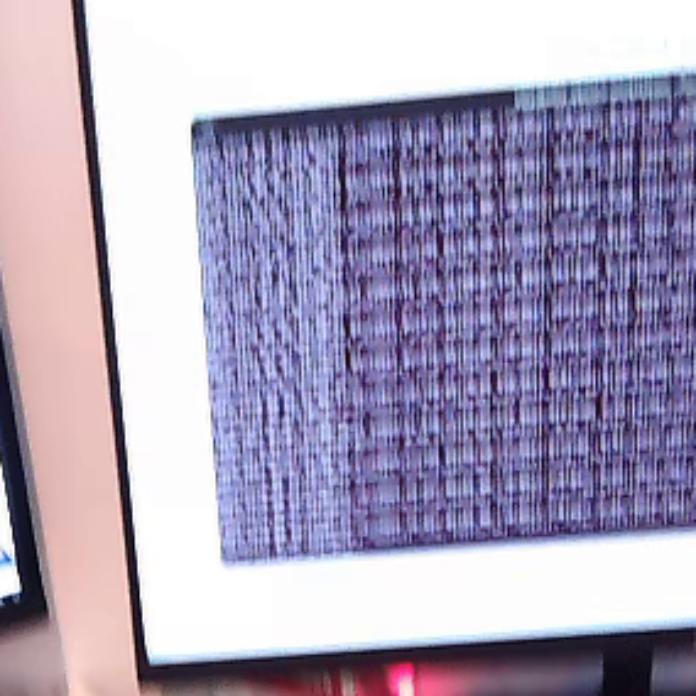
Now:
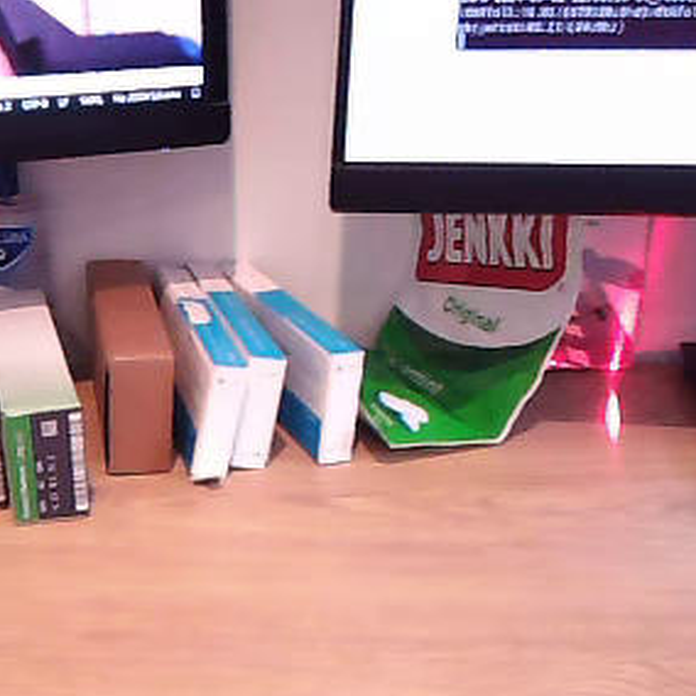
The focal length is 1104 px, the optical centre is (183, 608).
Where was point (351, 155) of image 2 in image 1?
[152, 656]
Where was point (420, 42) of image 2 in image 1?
[195, 562]
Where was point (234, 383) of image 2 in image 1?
out of view
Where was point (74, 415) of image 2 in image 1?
out of view
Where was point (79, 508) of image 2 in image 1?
out of view
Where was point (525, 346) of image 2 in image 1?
out of view
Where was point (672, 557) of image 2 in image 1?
out of view
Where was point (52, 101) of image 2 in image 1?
out of view
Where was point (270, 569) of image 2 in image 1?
out of view
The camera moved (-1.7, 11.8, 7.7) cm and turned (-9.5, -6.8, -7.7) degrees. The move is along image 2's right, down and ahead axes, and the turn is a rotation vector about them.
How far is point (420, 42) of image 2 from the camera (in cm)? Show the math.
Match in image 1: (195, 562)
Lens distortion: small
Without the rotation = (195, 562) rotated by (9.5, 6.8, 7.7) degrees = (347, 386)
Disparity in y = 386 - 42 = 344 px
Pixels from centre = 386 - 608 = -222 px
Depth = (focal length * move down - pixels from centre * move ahead) / disparity = (1104 * 11.8 - (-222) * 7.7) / 344 = (13027.2 - (-1709.4)) / 344 = 14736.6 / 344 = 42.8 cm
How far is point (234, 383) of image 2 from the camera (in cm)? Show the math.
Match in image 1: out of view, so can't triangulate
Depth by eye ~ 47.1 cm
